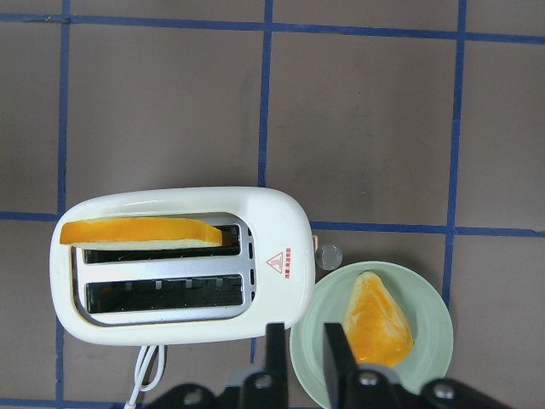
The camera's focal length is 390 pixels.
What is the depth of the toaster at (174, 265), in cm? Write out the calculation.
Physical size ≈ 22.1 cm
Edge pixels: (50, 272), (313, 258)
Apparent size = √((313 - 50)² + (272 - 258)²) = 263 px
Depth = focal length · physical size / apparent size = 390 · 22.1 / 263 = 32.8 cm
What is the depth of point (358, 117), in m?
0.491
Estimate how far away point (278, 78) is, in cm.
48.6
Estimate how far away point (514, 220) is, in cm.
50.1
